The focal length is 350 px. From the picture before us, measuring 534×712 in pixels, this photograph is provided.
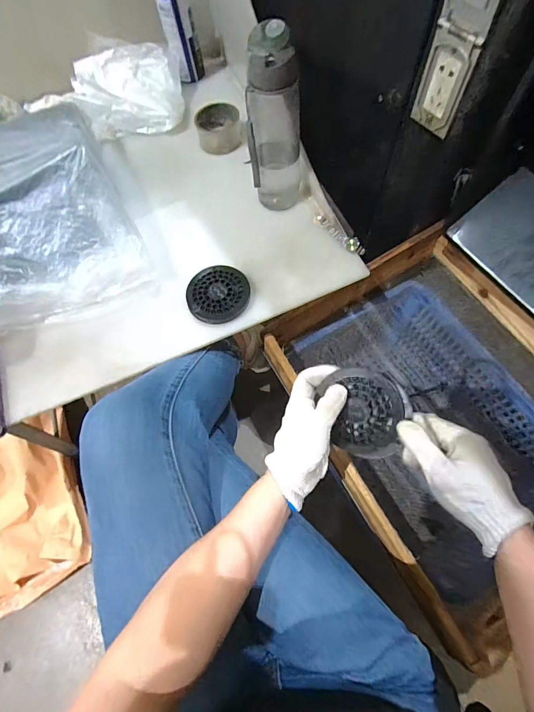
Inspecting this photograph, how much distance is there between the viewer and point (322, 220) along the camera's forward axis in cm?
58.7

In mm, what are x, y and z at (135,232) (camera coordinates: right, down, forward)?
(-198, -185, 522)

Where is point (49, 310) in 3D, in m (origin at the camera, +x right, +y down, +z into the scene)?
(-0.327, -0.068, 0.520)

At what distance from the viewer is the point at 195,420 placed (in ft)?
1.29

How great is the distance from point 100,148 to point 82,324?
1.277 feet

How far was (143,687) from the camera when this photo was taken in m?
0.26

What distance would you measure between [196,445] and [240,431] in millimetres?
476

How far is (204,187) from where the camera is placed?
64.9 cm

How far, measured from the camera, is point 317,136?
0.75m

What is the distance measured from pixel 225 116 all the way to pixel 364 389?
603 millimetres

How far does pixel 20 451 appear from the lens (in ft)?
2.46

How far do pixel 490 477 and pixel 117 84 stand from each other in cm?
91.4

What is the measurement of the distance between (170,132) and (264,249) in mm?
357

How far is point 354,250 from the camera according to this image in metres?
0.56

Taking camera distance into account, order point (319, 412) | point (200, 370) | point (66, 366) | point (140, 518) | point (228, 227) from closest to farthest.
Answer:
point (140, 518), point (319, 412), point (200, 370), point (66, 366), point (228, 227)

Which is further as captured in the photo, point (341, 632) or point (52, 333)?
point (52, 333)

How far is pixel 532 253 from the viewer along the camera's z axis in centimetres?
56.9

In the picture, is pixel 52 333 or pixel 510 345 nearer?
pixel 52 333

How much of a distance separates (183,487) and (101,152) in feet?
2.17

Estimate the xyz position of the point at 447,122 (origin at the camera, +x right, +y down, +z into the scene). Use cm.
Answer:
(25.5, -33.1, 49.1)

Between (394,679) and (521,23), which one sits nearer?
(394,679)

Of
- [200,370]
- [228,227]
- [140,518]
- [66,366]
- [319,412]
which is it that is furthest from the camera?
[228,227]

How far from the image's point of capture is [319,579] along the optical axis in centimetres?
36.8
